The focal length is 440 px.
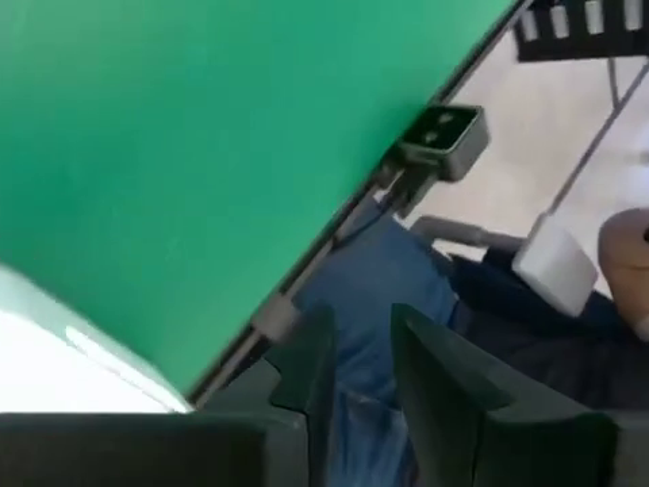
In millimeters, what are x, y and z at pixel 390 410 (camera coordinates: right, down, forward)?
(100, 256, 668)

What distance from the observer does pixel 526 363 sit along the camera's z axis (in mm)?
637

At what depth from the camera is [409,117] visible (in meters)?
0.304

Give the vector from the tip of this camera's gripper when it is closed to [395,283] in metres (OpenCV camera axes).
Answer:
(0.099, 0.040, 0.557)

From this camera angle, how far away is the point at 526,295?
70.0 cm

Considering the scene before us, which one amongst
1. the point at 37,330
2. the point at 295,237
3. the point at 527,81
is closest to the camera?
the point at 37,330

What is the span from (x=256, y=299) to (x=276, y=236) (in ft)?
0.129

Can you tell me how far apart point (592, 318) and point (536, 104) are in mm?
1101

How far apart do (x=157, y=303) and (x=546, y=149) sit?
174.6 cm

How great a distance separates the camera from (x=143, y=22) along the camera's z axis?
187 millimetres

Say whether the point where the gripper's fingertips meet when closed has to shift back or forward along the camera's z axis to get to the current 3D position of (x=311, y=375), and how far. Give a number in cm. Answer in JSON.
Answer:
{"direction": "back", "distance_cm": 4.2}

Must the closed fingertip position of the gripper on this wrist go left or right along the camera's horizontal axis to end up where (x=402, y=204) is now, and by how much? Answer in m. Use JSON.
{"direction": "right", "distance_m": 0.041}

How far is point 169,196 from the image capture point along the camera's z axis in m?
0.212

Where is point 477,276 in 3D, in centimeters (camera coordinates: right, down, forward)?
(26.2, 5.7, 75.1)

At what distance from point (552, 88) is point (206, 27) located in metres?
1.699

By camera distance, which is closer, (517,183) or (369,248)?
(369,248)

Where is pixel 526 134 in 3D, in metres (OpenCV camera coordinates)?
(0.708, -0.382, 1.542)

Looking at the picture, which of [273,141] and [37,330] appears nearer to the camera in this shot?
[37,330]

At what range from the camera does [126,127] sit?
0.193m

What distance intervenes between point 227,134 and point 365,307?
472mm

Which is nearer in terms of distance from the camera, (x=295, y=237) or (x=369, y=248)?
(x=295, y=237)

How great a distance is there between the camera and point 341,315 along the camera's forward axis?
25.67 inches

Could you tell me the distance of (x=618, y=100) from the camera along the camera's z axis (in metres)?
1.920

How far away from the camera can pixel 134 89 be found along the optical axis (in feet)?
0.628

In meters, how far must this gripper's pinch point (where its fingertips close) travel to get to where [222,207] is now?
0.141

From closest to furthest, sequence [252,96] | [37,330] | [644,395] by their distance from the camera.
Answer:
[37,330] < [252,96] < [644,395]

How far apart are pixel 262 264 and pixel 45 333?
0.115 meters
